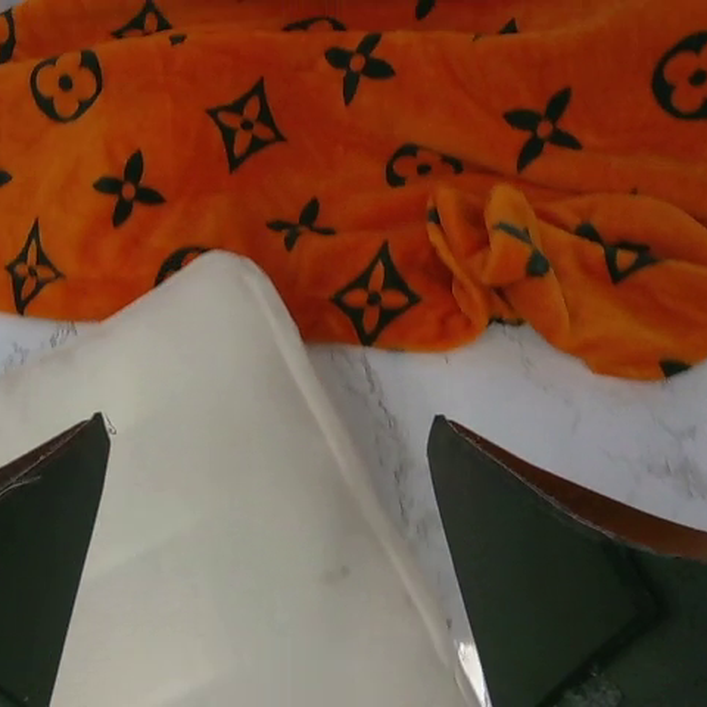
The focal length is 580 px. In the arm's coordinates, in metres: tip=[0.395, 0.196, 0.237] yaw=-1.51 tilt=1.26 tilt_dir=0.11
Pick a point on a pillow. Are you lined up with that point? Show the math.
Pillow: pixel (202, 516)
Spot straight below the gripper: (321, 508)
Error right in the picture ≈ -0.059 m
Error up in the picture ≈ -0.002 m
Picture right, in the arm's axes = (cos(yaw), sin(yaw)) = (cos(-1.51), sin(-1.51)) = (0.061, -0.998)
Picture up, in the arm's axes = (-sin(yaw), cos(yaw)) = (0.998, 0.061)
Move = error right × picture right + error up × picture up = -0.059 × (0.061, -0.998) + (-0.002) × (0.998, 0.061) = (-0.006, 0.059) m
Target = tip + move = (0.395, 0.196) + (-0.006, 0.059) = (0.389, 0.255) m
Distance to move = √((-0.006)² + 0.059²) = 0.059 m
Lined up (within 0.02 m)? 0.059 ≥ 0.02, so no
